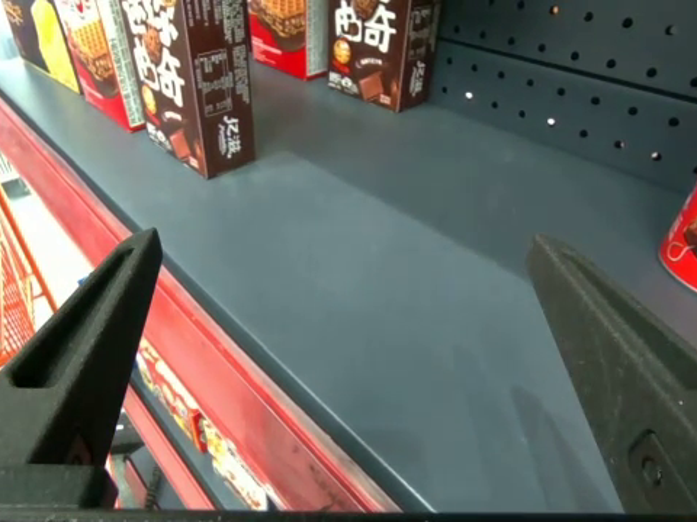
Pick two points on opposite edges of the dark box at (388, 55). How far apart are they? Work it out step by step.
Physical size ≈ 11.1 cm
Edges: (332, 54), (433, 56)
Size in pixels = √((433 − 332)² + (56 − 54)²) = 101 px
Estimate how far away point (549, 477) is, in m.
0.196
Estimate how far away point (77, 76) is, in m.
0.516
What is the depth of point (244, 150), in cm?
40.0
